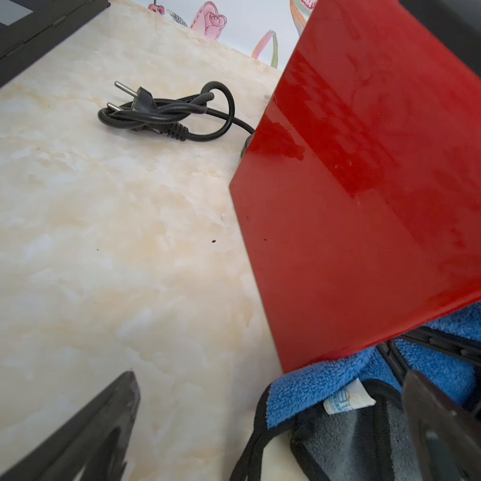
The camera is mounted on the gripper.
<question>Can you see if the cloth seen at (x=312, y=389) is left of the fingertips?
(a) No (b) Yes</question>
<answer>(a) No</answer>
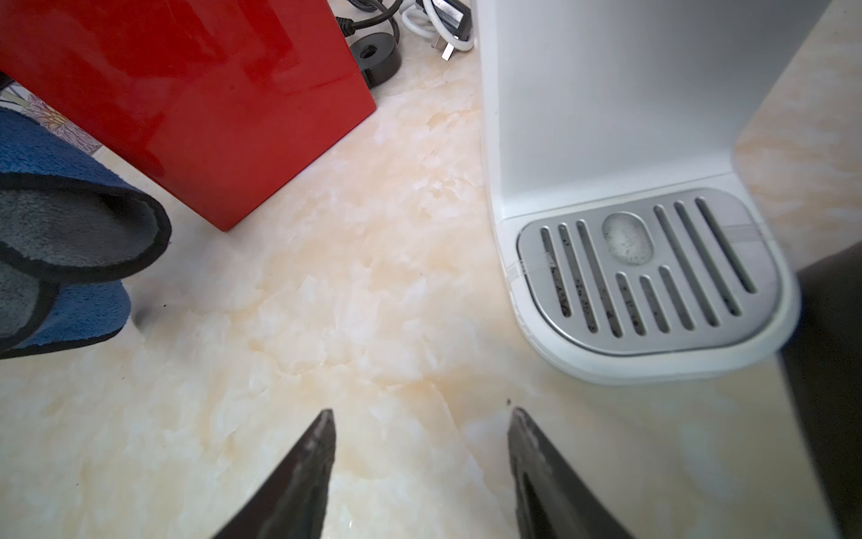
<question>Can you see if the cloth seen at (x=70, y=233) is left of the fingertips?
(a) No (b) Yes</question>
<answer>(b) Yes</answer>
